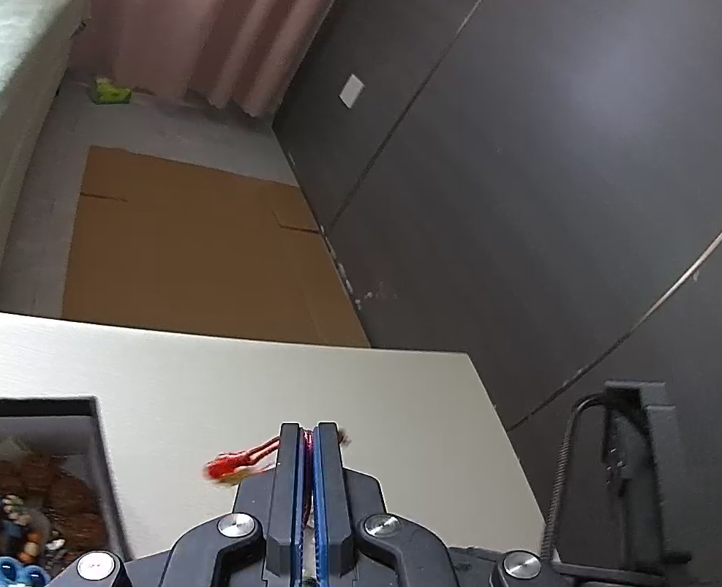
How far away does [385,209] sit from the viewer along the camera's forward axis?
107.6cm

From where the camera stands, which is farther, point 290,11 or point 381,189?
point 290,11

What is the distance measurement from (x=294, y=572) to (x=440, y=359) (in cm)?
33.3

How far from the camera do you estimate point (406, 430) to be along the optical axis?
0.314 metres

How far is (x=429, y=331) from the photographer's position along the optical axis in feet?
3.024

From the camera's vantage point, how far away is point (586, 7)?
0.652m

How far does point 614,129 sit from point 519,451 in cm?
56.4

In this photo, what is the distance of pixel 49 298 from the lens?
678 millimetres

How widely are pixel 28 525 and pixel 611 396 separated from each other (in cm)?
25.0

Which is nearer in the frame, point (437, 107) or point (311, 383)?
point (311, 383)

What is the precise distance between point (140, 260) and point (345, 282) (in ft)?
1.713

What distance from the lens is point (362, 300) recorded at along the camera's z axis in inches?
43.64

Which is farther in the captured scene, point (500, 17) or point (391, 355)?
point (500, 17)

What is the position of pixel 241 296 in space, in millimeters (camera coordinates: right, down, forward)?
(-257, 5, 951)

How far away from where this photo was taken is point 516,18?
785mm

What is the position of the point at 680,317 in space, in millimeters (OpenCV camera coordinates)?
(461, 25, 526)

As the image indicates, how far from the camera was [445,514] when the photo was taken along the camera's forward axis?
278 mm

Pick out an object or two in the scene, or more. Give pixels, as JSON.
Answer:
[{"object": "red cord bracelet", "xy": [240, 463]}]
